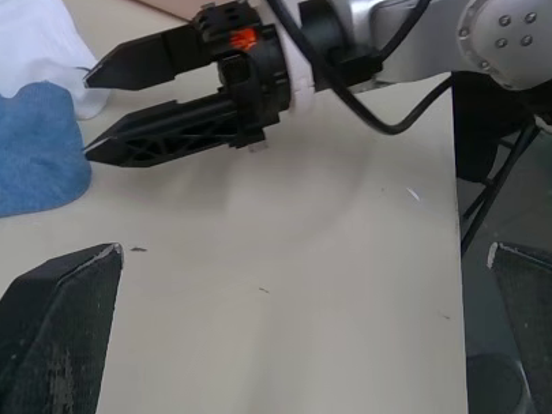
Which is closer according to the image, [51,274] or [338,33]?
[51,274]

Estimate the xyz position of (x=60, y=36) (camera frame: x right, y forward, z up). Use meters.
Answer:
(-0.144, 0.354, 0.115)

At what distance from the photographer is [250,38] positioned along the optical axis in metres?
0.236

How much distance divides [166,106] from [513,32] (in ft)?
0.530

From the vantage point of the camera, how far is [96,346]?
8.4 centimetres

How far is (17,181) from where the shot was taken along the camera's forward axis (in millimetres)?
251

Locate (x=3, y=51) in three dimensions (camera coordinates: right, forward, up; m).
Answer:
(-0.171, 0.331, 0.098)

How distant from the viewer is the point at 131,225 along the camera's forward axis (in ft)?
0.847

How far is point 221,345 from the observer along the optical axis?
220 millimetres

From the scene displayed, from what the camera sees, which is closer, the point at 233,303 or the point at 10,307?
the point at 10,307

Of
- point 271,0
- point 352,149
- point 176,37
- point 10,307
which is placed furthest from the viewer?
point 352,149

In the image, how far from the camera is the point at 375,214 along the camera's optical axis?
319 mm

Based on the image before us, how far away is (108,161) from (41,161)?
0.126ft

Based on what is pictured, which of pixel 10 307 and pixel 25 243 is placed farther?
pixel 25 243

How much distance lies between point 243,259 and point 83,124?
0.434 ft

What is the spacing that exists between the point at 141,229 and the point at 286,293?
0.076 meters

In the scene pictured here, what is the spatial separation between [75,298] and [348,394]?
0.168 meters

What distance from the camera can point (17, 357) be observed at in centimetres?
6.0

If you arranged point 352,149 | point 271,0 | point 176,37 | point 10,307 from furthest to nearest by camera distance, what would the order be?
point 352,149 > point 176,37 > point 271,0 > point 10,307

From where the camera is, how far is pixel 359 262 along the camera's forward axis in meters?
0.282

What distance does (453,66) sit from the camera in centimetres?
26.6

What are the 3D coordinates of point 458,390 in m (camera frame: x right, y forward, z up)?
(0.081, 0.239, -0.081)

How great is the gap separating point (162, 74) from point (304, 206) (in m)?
0.106
